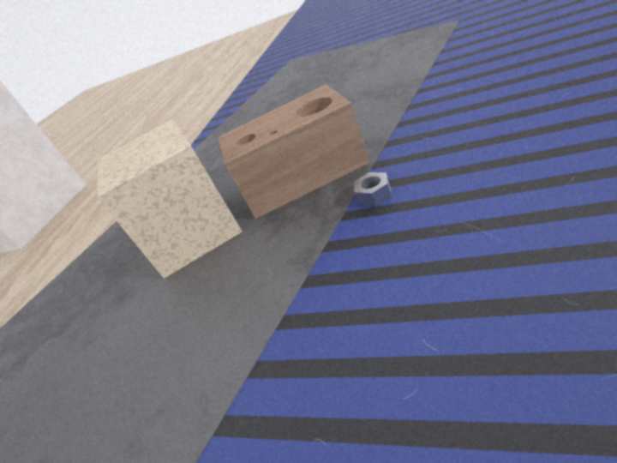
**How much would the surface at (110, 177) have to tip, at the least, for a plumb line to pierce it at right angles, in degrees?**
approx. 0 deg

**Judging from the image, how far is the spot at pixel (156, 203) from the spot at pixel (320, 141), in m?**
approx. 0.10 m

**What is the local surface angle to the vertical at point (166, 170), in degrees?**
approx. 0 deg

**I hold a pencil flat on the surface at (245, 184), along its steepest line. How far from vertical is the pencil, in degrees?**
approx. 0 deg

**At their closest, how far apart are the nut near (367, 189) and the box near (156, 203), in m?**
approx. 0.08 m

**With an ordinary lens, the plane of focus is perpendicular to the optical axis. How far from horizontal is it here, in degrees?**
approx. 55 deg

